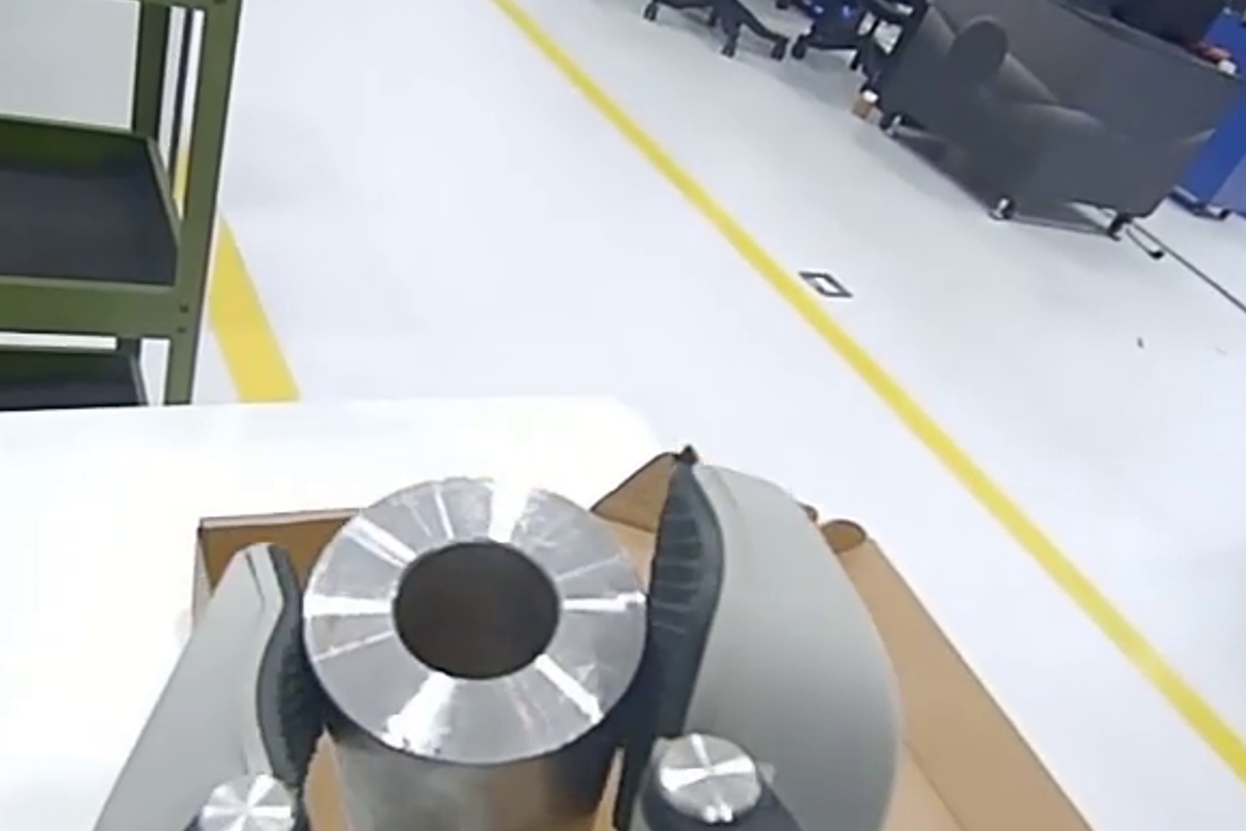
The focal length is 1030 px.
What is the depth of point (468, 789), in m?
0.106
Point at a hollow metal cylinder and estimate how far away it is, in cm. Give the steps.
Location: (524, 700)
Endpoints: (323, 695), (625, 695)
Size in the image = 625 - 323 = 302 px
Physical size ≈ 3.1 cm
Depth = focal length · physical size / size in the image = 1030 · 3.1 / 302 = 10.6 cm
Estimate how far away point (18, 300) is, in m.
0.943
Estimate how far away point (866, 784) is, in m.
0.098
